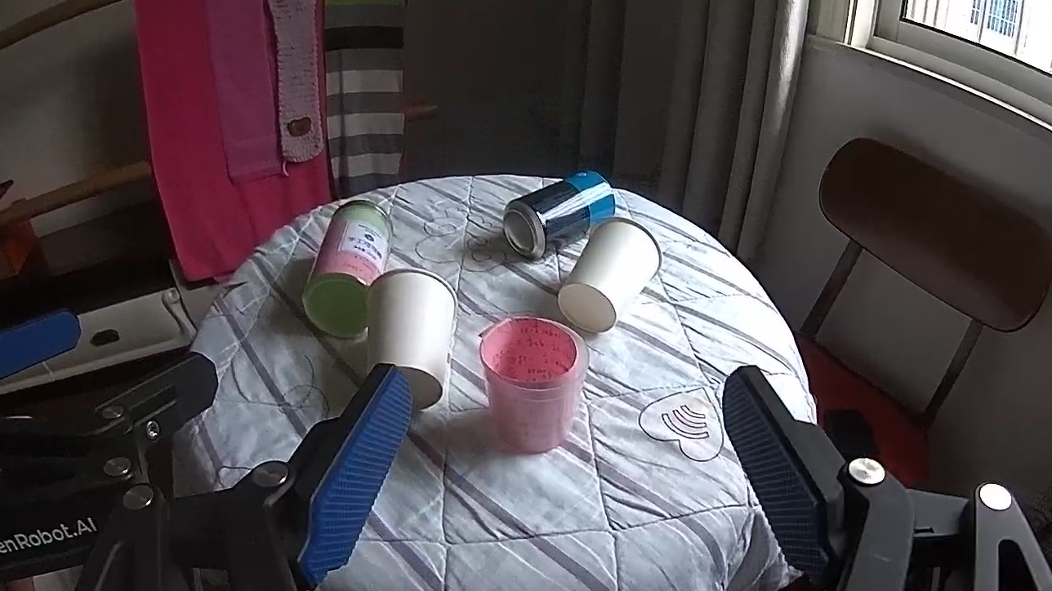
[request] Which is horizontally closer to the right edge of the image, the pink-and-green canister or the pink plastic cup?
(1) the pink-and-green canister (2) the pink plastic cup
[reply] (2)
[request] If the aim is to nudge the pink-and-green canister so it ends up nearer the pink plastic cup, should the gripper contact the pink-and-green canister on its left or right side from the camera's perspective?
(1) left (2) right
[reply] (1)
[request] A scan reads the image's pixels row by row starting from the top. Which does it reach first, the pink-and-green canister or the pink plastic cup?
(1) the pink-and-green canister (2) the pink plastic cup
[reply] (1)
